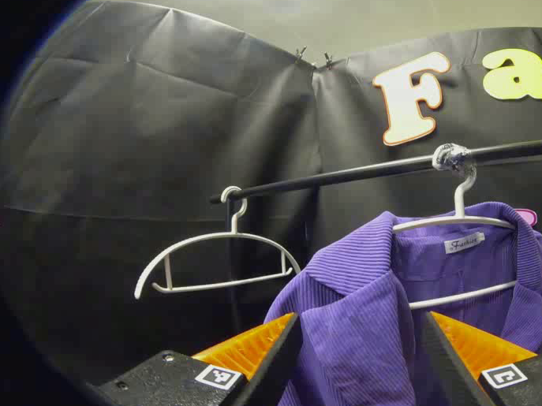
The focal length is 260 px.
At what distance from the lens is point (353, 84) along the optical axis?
0.781 m

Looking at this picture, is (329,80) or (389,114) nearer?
(389,114)

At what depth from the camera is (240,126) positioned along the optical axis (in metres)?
0.652

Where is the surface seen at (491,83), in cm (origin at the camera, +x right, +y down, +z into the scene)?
(54.8, -38.2, 40.9)

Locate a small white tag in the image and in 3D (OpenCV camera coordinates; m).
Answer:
[465,243], at (0.192, 0.051, 0.196)

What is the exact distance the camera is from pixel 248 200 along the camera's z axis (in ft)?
2.151

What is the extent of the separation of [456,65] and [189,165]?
79.5 cm

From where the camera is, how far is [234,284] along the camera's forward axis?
42.3 centimetres

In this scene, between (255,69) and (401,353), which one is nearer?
(401,353)

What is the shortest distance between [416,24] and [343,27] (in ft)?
1.107

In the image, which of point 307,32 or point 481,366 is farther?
point 307,32

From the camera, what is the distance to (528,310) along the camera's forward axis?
13.2cm

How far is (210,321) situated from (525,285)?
580 mm

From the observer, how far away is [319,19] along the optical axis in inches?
35.40

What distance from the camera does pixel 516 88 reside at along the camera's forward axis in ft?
1.150

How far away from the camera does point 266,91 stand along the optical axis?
0.726 meters

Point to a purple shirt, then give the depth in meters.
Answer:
(371, 354), 0.145 meters

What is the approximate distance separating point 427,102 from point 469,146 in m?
0.196

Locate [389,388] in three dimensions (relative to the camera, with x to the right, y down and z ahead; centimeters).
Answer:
(7.0, 16.4, 12.8)

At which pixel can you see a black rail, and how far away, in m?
[490,153], 0.184 m
